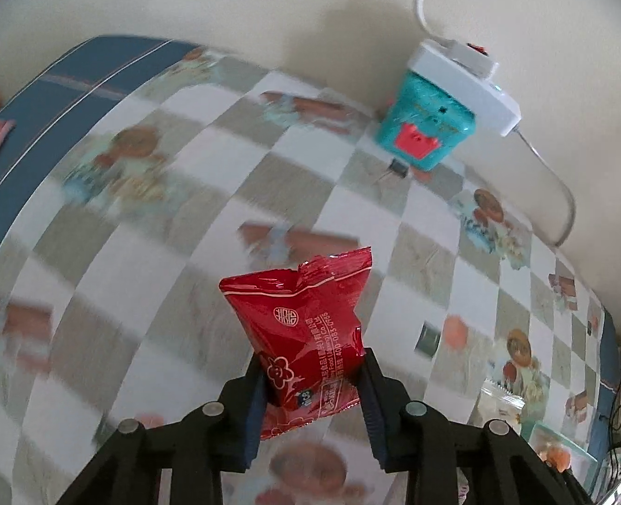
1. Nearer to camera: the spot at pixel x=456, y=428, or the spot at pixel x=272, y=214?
spot at pixel x=456, y=428
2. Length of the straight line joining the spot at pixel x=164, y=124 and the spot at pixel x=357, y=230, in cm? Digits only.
20.5
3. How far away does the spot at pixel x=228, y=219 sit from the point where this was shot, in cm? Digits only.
20.4
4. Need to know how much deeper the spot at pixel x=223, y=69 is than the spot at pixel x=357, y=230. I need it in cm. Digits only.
5.2
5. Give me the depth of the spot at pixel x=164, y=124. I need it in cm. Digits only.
22.7
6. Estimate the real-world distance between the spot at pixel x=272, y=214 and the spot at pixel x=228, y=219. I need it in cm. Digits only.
3.3
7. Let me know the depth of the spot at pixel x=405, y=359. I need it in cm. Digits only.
19.4
